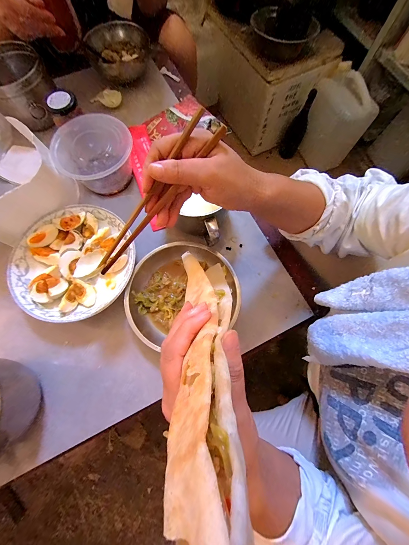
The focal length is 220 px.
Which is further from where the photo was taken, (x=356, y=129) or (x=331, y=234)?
(x=356, y=129)

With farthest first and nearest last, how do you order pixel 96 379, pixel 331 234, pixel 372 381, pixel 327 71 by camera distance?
pixel 327 71
pixel 96 379
pixel 331 234
pixel 372 381

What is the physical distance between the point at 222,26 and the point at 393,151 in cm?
83.4

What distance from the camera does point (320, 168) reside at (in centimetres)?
109.1

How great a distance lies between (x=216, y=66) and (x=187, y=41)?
1.144 ft

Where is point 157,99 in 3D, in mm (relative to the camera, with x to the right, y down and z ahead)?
(-116, -433, 559)

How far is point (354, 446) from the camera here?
0.821ft

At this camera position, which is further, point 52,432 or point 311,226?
point 52,432

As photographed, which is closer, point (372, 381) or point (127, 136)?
point (372, 381)

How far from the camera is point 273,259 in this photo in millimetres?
431

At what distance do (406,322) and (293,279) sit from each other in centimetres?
21.5

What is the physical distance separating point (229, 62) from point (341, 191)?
3.077 feet

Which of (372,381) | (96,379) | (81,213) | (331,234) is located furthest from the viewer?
(81,213)

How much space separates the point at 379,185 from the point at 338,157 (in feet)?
2.871

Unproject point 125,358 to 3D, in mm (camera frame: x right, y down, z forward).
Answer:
(-133, 144, 377)

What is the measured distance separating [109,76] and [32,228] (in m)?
0.408

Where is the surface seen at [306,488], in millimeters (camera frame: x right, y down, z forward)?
(112, 237, 245)

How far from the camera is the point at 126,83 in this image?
544mm

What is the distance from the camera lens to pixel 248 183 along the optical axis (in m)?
0.231

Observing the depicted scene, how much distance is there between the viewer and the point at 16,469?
33.0 centimetres

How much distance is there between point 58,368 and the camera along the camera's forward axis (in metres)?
0.381

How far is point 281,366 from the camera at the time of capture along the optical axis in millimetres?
777

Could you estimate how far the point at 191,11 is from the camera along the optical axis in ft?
3.053
